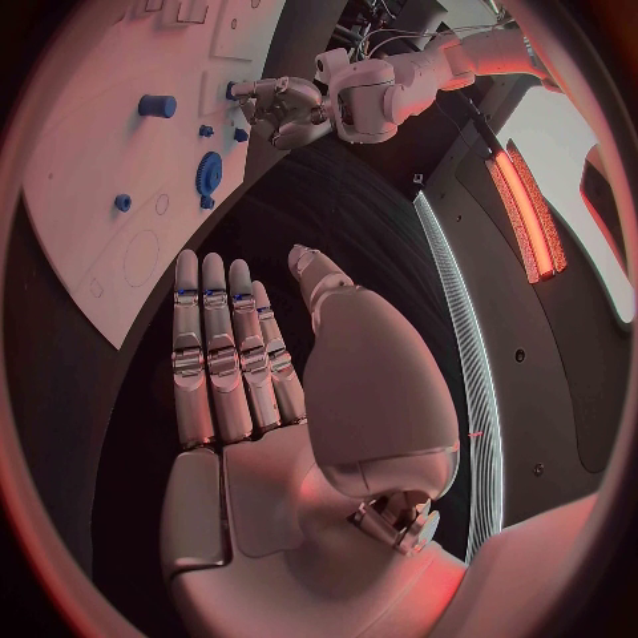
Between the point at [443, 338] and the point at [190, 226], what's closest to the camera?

point at [190, 226]

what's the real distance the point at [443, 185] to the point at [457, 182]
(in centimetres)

38

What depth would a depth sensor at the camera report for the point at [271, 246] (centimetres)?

69

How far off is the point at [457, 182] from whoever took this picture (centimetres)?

186

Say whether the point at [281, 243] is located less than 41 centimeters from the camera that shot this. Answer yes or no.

no

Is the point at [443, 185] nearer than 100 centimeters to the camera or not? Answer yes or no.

no

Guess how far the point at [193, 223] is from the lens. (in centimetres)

25

